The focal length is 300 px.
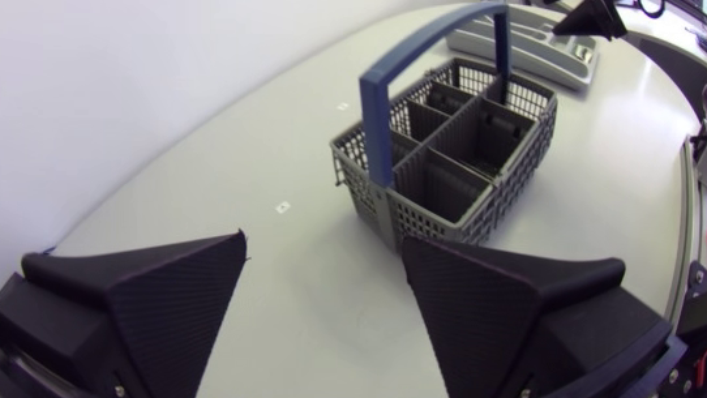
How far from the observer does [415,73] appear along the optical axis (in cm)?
54.9

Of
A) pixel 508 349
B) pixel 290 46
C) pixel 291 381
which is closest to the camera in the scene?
pixel 508 349

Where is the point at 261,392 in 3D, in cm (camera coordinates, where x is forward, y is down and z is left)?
(24.3, 19.9, 8.5)

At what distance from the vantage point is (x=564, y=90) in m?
0.425

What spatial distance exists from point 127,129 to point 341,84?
1.587 feet

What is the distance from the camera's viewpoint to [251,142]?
0.511 metres

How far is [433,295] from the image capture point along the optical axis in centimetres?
8.6

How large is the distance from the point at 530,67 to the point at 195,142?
0.708m

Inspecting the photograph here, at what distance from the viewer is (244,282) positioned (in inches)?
13.06

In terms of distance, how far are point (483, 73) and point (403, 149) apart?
16.4cm

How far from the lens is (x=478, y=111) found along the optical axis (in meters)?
0.302

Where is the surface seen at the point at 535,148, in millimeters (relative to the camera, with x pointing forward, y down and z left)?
(258, -45, -187)

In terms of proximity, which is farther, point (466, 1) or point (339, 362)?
point (466, 1)

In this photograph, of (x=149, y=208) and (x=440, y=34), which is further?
(x=149, y=208)

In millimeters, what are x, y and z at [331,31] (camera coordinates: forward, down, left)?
(729, -463, 52)

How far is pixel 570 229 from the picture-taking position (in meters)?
0.280

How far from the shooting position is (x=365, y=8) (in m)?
0.759

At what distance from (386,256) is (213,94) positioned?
0.547m

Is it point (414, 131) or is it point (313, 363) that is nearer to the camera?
point (313, 363)

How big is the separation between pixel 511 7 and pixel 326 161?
68.1 centimetres

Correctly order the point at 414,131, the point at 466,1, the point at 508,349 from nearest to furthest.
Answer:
1. the point at 508,349
2. the point at 414,131
3. the point at 466,1

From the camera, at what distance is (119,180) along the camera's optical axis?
52.8cm

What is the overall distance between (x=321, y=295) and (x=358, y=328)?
5.5 cm
